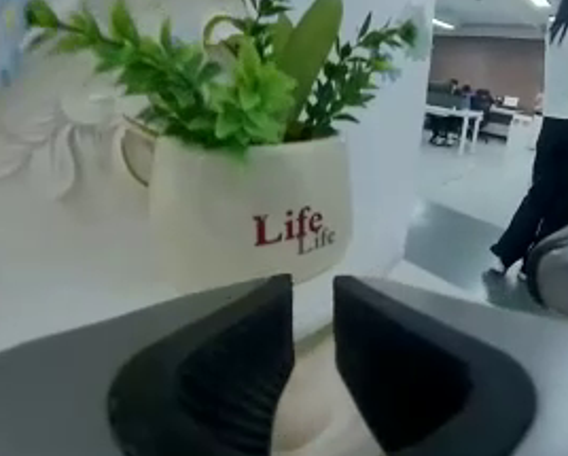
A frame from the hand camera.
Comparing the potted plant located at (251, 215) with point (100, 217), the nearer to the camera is the potted plant located at (251, 215).
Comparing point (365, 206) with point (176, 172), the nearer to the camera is point (176, 172).
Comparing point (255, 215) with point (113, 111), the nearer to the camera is point (255, 215).
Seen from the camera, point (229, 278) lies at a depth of 16 centimeters.
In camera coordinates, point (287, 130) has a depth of 17 centimeters.
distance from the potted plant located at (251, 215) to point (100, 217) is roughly 13 centimeters
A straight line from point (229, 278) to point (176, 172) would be 6 centimeters long.
